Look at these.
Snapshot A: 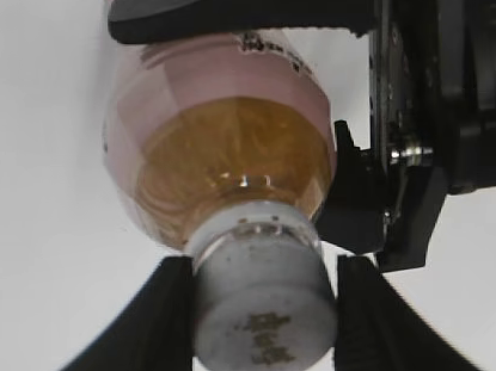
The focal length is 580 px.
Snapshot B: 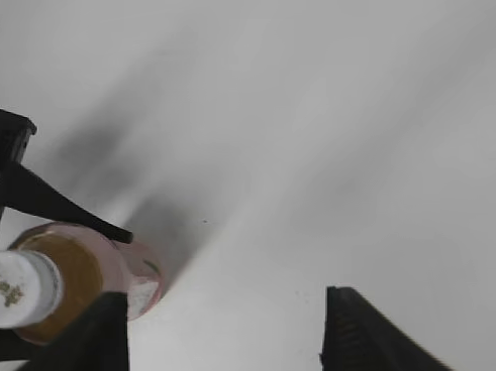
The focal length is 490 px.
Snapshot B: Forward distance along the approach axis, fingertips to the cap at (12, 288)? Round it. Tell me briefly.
The cap at (12, 288) is 2in ahead.

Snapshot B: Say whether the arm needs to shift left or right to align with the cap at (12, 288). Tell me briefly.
Left!

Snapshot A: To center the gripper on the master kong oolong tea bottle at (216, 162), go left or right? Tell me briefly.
Hmm, left.

